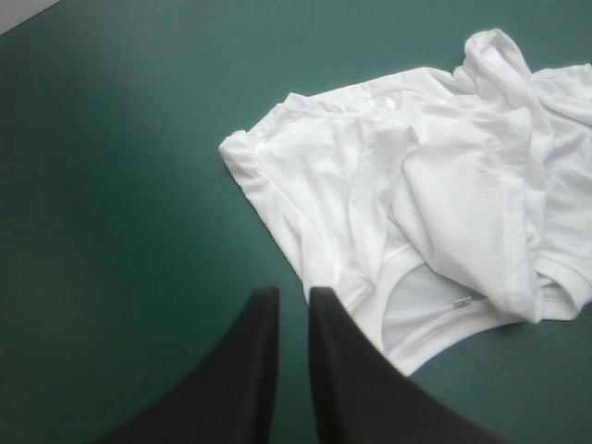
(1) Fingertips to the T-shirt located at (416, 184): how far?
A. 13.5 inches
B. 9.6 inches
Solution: A. 13.5 inches
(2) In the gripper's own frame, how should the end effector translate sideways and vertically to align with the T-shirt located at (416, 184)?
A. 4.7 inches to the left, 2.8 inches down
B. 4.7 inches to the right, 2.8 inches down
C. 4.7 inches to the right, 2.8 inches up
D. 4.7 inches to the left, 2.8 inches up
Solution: B. 4.7 inches to the right, 2.8 inches down
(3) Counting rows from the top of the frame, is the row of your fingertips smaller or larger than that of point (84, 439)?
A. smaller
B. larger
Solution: A. smaller
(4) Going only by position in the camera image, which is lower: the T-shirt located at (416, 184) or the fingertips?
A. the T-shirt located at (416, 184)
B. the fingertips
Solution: B. the fingertips
